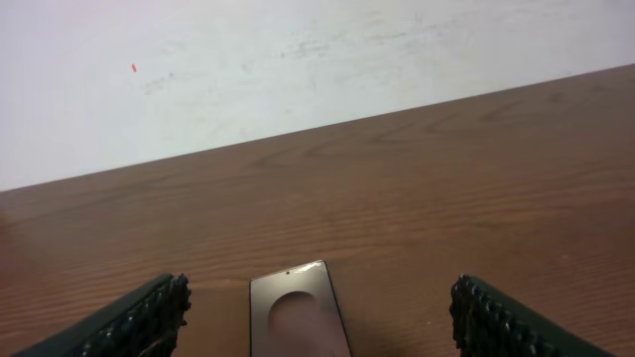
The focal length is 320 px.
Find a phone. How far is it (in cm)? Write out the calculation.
Pixel: (296, 325)
Edge pixels: (250, 308), (338, 308)
Span in the image = 338 - 250 = 88 px
Physical span ≈ 8.0 cm
Distance from the camera = focal length × physical span / span in the image = 320 × 8.0 / 88 = 29.1 cm
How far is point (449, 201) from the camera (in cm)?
37.6
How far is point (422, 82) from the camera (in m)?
0.620
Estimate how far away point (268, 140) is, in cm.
60.2
